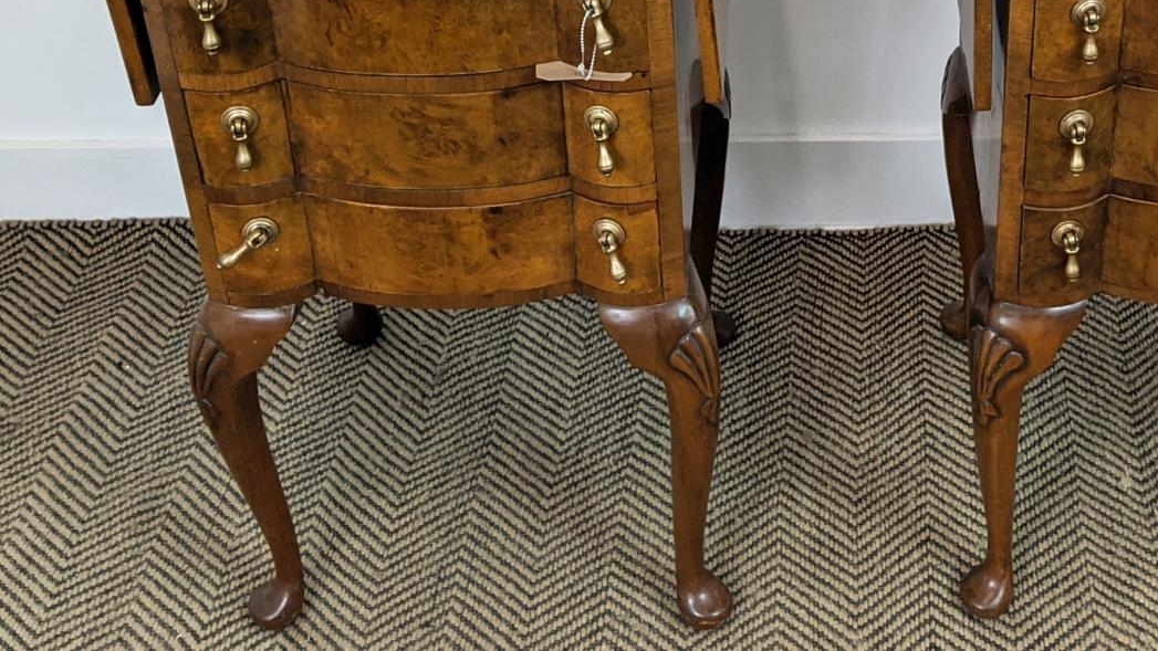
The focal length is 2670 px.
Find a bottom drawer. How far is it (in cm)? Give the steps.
Position in the image: (444, 250)
Edge pixels: (208, 253), (659, 250)
Apparent size = √((659 − 208)² + (253 − 250)²) = 451 px
True size ≈ 35.9 cm
Depth = focal length × true size / apparent size = 2670 × 35.9 / 451 = 212.5 cm
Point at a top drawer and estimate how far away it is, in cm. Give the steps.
Position in the image: (405, 16)
Edge pixels: (166, 16), (644, 19)
Apparent size = √((644 − 166)² + (19 − 16)²) = 478 px
True size ≈ 35.6 cm
Depth = focal length × true size / apparent size = 2670 × 35.6 / 478 = 198.9 cm
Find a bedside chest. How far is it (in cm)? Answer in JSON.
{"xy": [440, 48], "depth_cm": 199.9}
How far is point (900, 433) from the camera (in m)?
2.58
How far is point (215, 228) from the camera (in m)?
2.11
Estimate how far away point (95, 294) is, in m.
2.75
